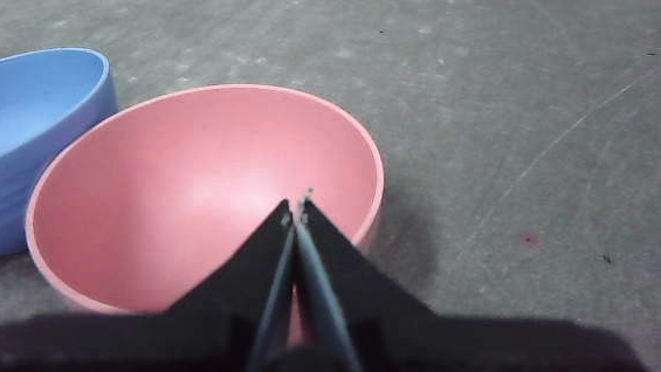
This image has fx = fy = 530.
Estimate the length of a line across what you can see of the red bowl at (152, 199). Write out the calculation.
Physical size ≈ 14.5 cm
Opposite edges: (28, 245), (369, 138)
Size in the image = sqrt((369 - 28)^2 + (245 - 138)^2) = 357 px
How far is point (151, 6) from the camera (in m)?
0.599
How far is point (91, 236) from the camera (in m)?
0.246
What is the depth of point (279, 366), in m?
0.070
